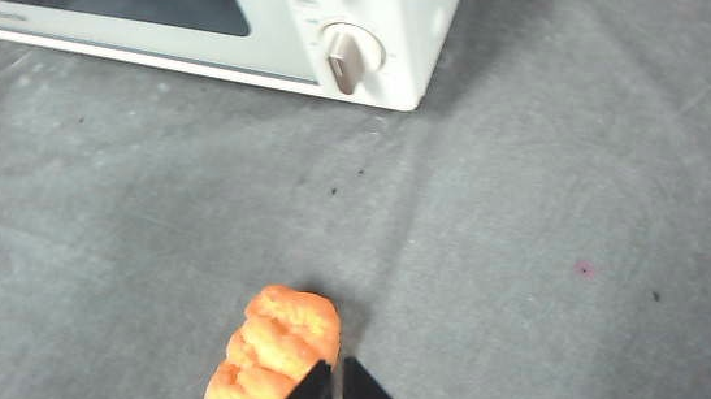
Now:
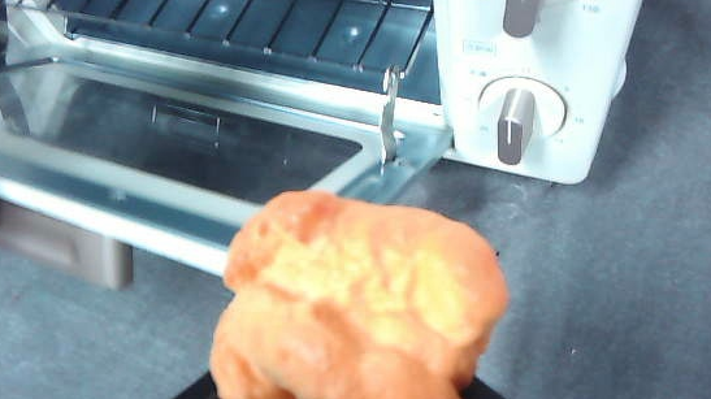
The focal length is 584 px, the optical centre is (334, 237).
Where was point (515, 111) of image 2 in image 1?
[338, 49]
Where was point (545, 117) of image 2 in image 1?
[369, 55]
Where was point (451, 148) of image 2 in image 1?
[317, 86]
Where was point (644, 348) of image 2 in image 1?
[463, 235]
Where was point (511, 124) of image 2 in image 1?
[336, 60]
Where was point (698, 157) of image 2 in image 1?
[520, 86]
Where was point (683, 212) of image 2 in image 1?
[503, 130]
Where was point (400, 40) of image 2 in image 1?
hidden
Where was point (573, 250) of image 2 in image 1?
[418, 165]
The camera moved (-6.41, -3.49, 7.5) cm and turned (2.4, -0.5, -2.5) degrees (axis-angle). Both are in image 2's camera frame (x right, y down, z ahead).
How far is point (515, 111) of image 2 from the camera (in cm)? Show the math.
Same point in image 1: (338, 49)
Lens distortion: small
Corrected for the turn = (338, 49) rotated by (-2.4, 0.5, 2.5) degrees = (351, 76)
Parallax in x = 351 − 515 = -164 px
Pixels from centre = 351 − 334 = 17 px
Depth = (focal length × move right − pixels from centre × move ahead) / parallax = (584 × (-6.41) − 17 × 7.5) / (-164) = (-3743.44 − 127.5) / (-164) = -3870.94 / (-164) = 23.6 cm
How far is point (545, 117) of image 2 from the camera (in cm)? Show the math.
Same point in image 1: (369, 55)
Lens distortion: small
Corrected for the turn = (369, 55) rotated by (-2.4, 0.5, 2.5) degrees = (381, 83)
Parallax in x = 381 − 545 = -164 px
Pixels from centre = 381 − 334 = 47 px
Depth = (focal length × move right − pixels from centre × move ahead) / parallax = (584 × (-6.41) − 47 × 7.5) / (-164) = (-3743.44 − 352.5) / (-164) = -4095.94 / (-164) = 25.0 cm
